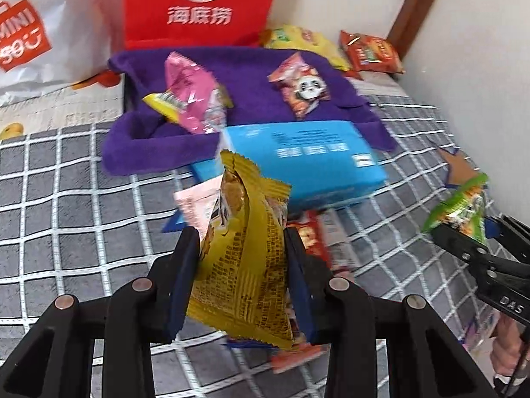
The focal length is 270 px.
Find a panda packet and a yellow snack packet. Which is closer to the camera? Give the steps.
Panda packet: at (302, 87), depth ≈ 35.3 cm
Yellow snack packet: at (240, 284), depth ≈ 10.0 cm
Comparison: 10.0 < 35.3
Closer to the camera: yellow snack packet
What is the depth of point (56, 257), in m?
0.18
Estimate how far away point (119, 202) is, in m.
0.23
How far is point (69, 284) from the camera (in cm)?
17.1
